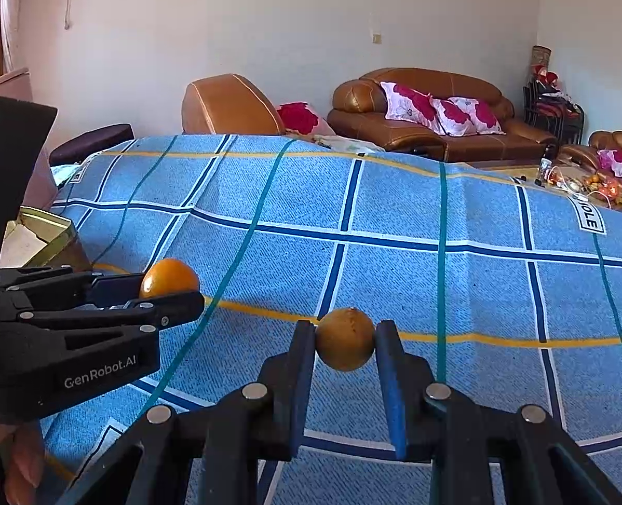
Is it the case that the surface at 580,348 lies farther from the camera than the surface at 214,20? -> no
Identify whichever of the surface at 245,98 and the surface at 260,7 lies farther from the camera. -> the surface at 260,7
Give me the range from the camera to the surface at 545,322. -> 176 mm
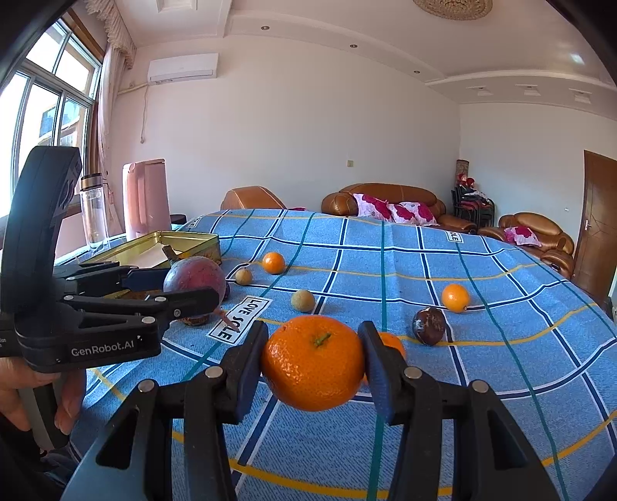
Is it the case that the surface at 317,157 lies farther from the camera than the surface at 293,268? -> yes
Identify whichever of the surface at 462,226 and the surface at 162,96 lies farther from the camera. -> the surface at 462,226
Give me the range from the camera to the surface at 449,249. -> 396 mm
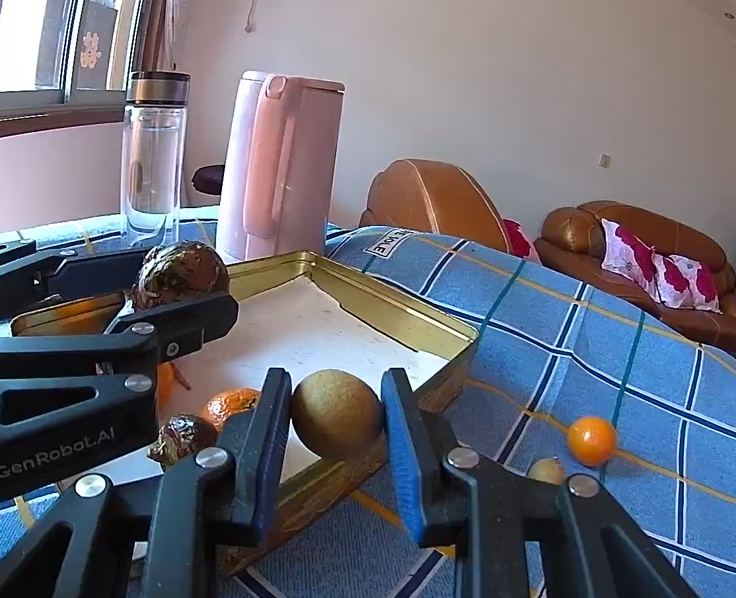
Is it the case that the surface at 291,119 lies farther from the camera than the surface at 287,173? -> no
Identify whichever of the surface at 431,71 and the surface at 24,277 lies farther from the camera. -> the surface at 431,71
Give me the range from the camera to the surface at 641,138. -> 2329 mm
